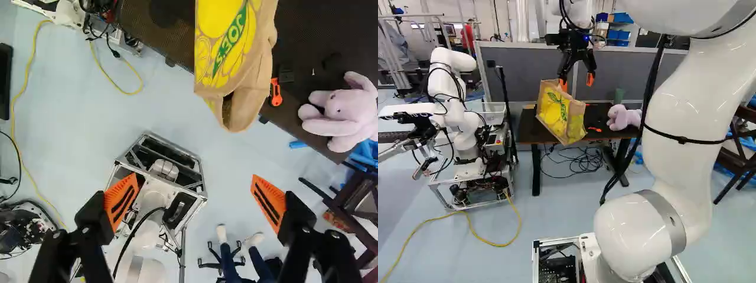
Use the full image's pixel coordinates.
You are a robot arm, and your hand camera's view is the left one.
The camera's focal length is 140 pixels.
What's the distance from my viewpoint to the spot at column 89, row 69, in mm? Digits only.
1017
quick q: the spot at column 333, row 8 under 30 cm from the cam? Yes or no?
No.
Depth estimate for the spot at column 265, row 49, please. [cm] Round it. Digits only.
24
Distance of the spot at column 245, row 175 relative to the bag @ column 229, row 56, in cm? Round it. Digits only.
131
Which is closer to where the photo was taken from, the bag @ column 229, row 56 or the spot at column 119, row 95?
bag @ column 229, row 56
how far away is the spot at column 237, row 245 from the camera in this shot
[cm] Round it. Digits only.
184
